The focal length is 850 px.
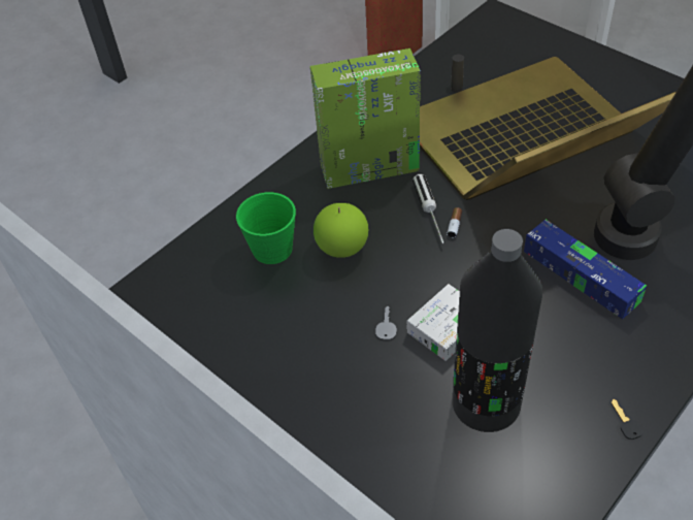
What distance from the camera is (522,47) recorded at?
1557 mm

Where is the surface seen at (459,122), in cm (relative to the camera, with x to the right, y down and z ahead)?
(18.9, -23.1, 141.4)

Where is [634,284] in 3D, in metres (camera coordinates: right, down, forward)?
(0.391, 0.033, 1.140)

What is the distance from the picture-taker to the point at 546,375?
3.611 feet

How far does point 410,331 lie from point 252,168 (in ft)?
5.467

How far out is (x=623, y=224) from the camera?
119.2 centimetres

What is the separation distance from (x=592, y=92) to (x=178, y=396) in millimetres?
931

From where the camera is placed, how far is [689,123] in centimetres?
105.4

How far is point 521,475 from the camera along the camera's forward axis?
1013mm

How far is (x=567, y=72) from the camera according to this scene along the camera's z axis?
4.867ft

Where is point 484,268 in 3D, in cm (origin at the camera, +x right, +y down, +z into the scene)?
(14.2, 0.9, 87.0)

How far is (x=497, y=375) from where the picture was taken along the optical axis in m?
0.952

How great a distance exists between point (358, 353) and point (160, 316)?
28.9cm

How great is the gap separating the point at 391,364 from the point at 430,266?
7.02 inches

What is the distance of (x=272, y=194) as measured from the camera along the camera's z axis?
4.059ft

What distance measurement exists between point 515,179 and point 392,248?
0.235 metres

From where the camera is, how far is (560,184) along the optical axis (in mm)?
1324

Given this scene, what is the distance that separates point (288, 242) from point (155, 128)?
1790 millimetres
